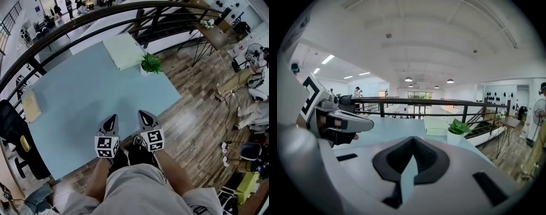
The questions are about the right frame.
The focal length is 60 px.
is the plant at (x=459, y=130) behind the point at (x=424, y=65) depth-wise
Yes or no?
no
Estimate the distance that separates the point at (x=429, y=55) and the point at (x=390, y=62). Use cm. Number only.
267.7
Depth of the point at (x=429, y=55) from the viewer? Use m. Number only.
3.135
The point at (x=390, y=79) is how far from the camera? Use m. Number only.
4.943
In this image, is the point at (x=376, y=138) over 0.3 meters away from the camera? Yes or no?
yes
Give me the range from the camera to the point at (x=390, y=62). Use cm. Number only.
386.1
